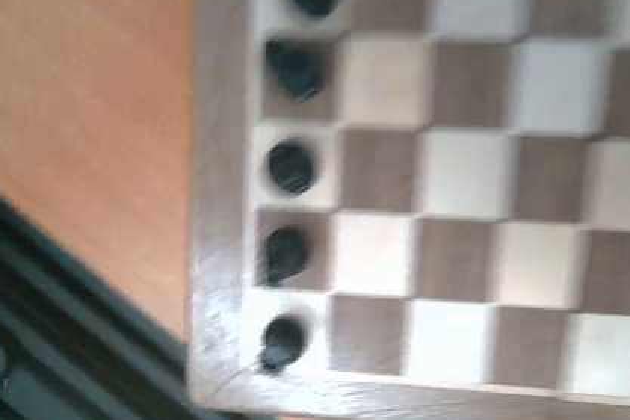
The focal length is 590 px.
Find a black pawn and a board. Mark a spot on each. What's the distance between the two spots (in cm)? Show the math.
Black pawn: at (284, 339), depth ≈ 22.6 cm
Board: at (553, 219), depth ≈ 21.0 cm
Gap across the image ≈ 10.6 cm
Depth gap = 22.6 - 21.0 = 1.6 cm
Distance = √(gap across the image² + depth gap²) = √(10.6² + 1.6²) = 10.7 cm
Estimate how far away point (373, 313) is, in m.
0.22
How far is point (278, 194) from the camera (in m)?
0.22
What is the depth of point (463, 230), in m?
0.21
